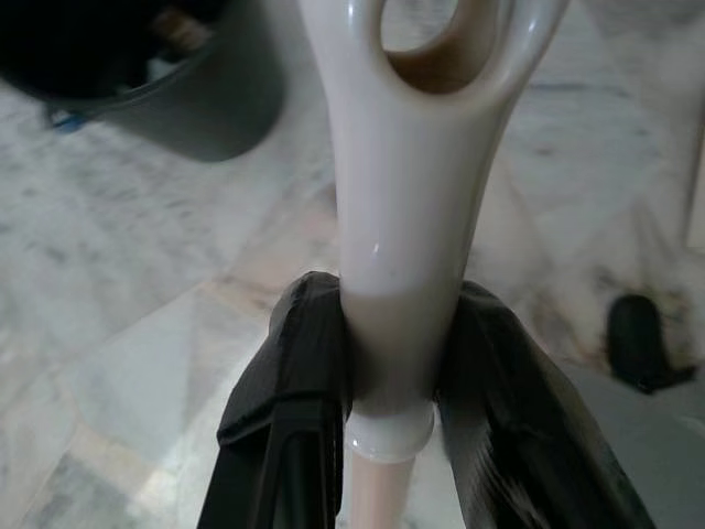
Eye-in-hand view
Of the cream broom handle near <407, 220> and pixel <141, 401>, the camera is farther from pixel <141, 401>.
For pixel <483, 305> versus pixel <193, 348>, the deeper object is pixel <193, 348>.
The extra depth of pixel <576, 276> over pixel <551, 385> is 22.5 in.
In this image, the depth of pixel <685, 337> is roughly 24.2 in.
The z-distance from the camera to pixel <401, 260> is 2.6 in.
